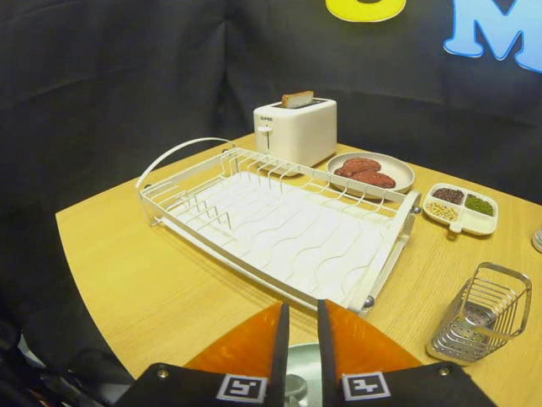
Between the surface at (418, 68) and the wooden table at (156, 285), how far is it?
820mm.

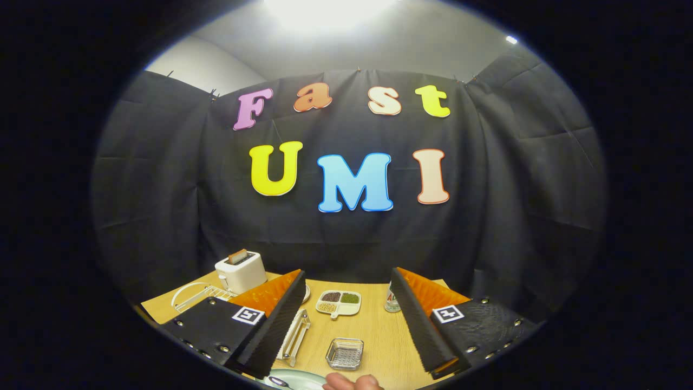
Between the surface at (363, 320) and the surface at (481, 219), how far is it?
755mm.

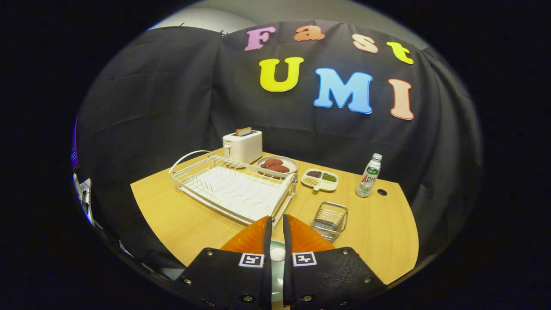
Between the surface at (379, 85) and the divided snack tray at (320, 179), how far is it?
705mm.

